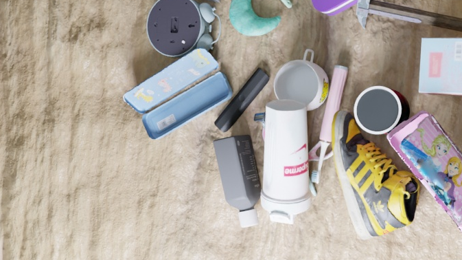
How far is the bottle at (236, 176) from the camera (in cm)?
121.1
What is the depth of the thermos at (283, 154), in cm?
114.0
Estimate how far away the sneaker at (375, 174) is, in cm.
112.3
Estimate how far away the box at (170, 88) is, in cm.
126.9
